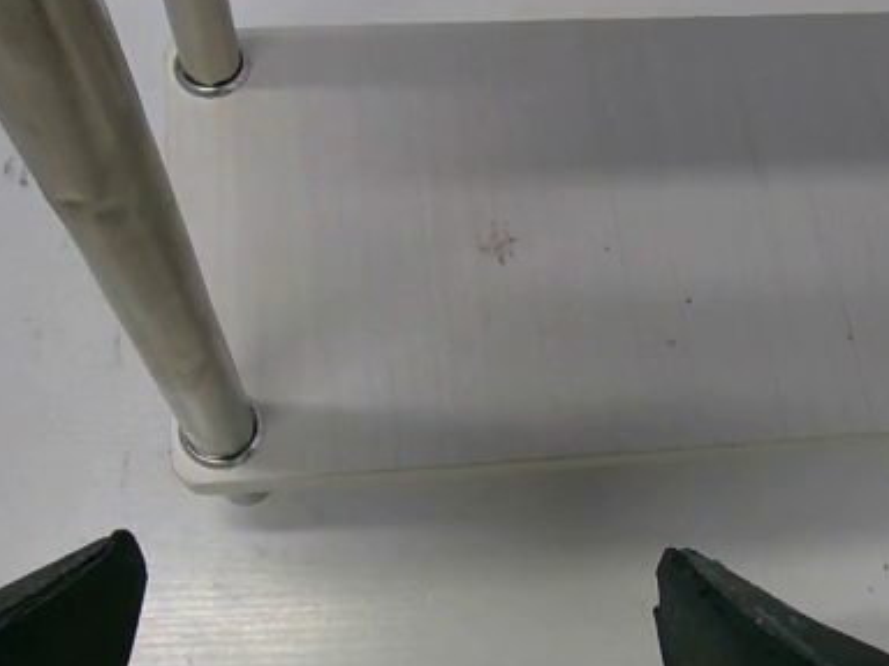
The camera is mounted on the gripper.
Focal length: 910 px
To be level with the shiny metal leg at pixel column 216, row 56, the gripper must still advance 10.4 inches.
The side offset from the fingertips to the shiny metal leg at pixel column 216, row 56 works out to 3.2 inches to the left.
